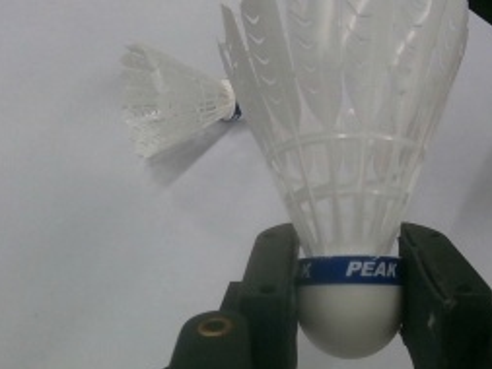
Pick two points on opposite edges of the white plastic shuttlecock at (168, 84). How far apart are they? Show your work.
Physical size ≈ 5.2 cm
Edge pixels: (152, 48), (192, 137)
Apparent size = √((192 - 152)² + (137 - 48)²) = 98 px
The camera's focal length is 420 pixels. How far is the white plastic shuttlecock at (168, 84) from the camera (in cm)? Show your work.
Depth = focal length × physical size / apparent size = 420 × 5.2 / 98 = 22.3 cm
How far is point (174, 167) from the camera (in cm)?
26.0
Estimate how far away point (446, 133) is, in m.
0.333
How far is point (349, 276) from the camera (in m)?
0.087
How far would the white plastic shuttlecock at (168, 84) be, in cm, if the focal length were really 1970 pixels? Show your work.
Depth = focal length × physical size / apparent size = 1970 × 5.2 / 98 = 104.5 cm
